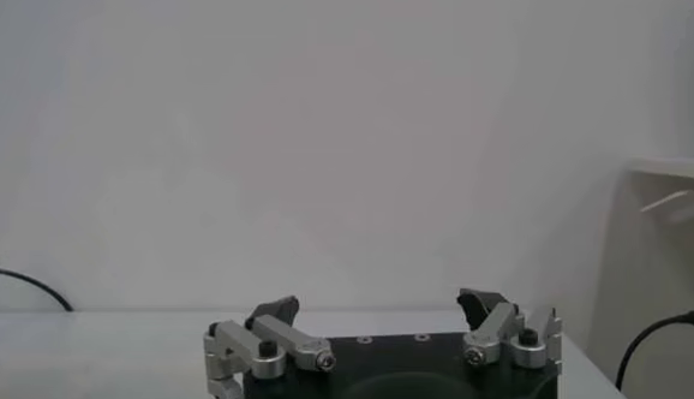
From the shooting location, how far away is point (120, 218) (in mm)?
605

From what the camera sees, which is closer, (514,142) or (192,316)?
(514,142)

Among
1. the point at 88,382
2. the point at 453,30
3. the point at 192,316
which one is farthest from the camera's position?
the point at 192,316

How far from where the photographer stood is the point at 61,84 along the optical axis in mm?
571

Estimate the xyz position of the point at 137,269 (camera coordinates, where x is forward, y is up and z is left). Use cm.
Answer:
(61.8, -10.9, 32.5)

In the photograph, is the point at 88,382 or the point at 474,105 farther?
the point at 474,105

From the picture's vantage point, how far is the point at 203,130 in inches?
22.29

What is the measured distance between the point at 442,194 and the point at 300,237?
21.4cm

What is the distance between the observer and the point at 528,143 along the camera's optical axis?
0.530 m

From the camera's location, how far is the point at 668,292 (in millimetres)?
484

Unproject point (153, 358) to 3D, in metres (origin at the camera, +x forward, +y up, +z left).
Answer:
(0.481, -0.194, 0.236)

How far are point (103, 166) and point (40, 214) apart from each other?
13.7 cm

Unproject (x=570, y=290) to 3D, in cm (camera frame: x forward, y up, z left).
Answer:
(56.2, -13.2, -32.8)

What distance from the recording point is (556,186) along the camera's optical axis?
0.536 meters

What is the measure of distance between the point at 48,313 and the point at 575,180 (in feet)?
2.673

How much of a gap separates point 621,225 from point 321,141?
0.428 metres

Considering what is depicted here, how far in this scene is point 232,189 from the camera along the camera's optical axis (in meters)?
0.580

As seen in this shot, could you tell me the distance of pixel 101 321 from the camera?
0.589 m

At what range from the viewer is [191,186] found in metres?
0.584

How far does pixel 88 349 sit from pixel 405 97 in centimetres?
52.7

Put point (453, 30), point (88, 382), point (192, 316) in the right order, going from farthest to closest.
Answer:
1. point (192, 316)
2. point (453, 30)
3. point (88, 382)

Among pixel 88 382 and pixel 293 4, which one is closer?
pixel 88 382

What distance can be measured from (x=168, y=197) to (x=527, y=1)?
1.836 ft
